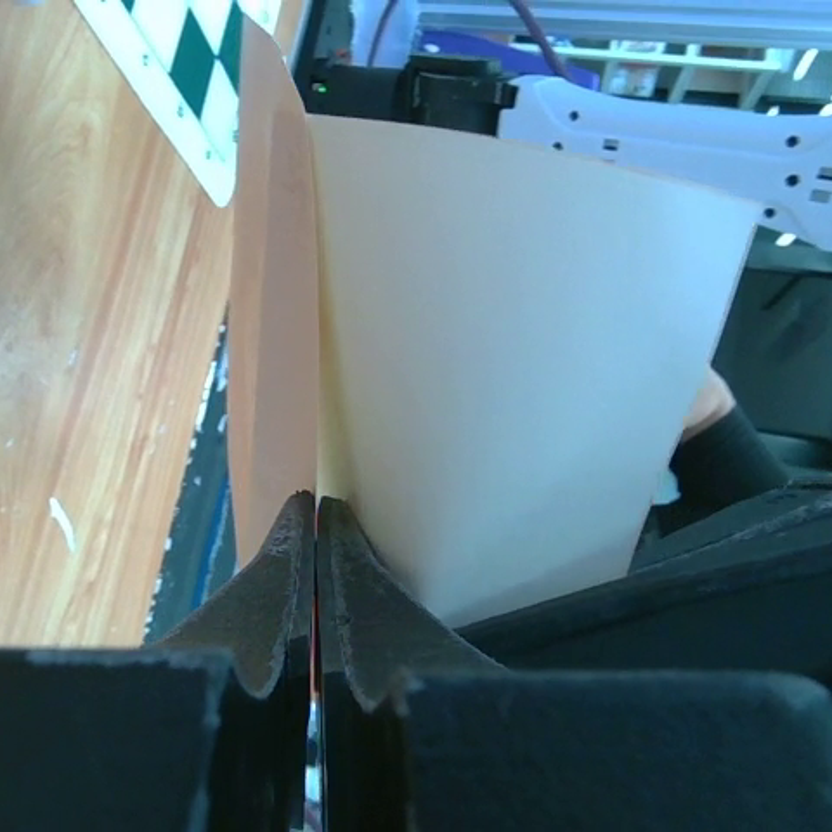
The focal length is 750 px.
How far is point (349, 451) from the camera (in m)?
0.115
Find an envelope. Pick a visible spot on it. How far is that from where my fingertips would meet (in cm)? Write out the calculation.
Where the fingertips would meet: pixel (314, 512), depth ≈ 14.9 cm
Envelope: pixel (484, 281), depth ≈ 9.8 cm
Ahead = object depth - fingertip depth = 9.8 - 14.9 = -5.1 cm
Right of the fingertips ≈ 2.3 cm
Down from the fingertips ≈ -3.6 cm
Straight-line distance = sqrt(ahead^2 + right^2 + down^2) = sqrt((-5.1)^2 + 2.3^2 + (-3.6)^2) = 6.7 cm
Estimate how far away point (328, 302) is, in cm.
10.9
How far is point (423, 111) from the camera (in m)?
0.464
